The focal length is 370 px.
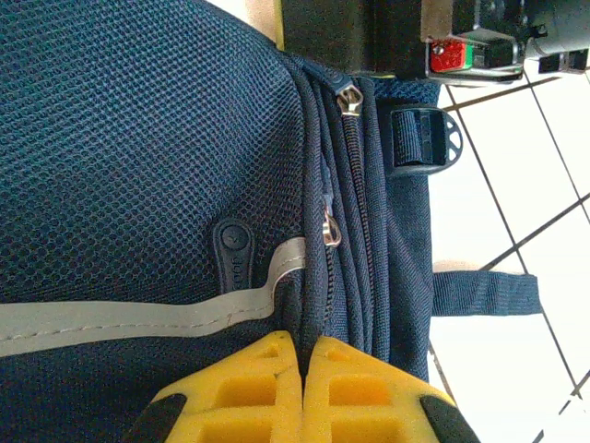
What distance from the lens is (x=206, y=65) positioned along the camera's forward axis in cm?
11.7

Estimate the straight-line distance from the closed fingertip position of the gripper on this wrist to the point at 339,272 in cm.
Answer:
3.1

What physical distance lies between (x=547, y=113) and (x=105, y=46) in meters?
0.319

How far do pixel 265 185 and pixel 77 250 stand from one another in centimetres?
5.7

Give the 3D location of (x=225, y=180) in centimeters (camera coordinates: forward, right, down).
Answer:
(11.7, -2.2, -1.4)

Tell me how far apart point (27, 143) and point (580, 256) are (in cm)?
33.7

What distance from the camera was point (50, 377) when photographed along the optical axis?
9.1 cm

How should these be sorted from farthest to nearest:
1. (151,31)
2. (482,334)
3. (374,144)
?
(482,334)
(374,144)
(151,31)

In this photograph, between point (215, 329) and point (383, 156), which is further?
point (383, 156)

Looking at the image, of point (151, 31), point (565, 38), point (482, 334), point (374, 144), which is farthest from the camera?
point (482, 334)

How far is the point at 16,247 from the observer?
90 mm

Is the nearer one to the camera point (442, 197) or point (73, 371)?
point (73, 371)

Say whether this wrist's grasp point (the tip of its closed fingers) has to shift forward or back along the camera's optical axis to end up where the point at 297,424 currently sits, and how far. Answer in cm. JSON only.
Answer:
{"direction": "back", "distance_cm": 3.7}

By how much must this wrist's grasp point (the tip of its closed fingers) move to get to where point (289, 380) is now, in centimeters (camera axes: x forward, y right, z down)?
(-2.5, -0.2, -0.5)

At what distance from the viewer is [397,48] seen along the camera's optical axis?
95mm

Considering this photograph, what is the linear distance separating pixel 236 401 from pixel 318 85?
0.363ft

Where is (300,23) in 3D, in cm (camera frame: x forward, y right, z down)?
(11.7, 0.3, -6.5)

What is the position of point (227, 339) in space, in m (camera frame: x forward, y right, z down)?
(0.107, -0.019, 0.034)

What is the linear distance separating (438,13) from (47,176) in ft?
0.332

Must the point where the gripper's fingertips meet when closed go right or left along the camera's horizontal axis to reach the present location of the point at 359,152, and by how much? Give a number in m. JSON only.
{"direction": "right", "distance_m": 0.023}

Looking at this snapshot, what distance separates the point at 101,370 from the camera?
95 mm

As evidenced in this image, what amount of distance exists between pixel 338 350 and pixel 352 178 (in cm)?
6.8

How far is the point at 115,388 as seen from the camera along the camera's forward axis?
9.7 centimetres

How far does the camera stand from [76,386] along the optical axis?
9.3cm

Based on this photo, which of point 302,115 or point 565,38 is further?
point 302,115

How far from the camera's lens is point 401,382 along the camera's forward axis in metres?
0.068

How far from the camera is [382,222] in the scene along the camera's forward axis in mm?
130
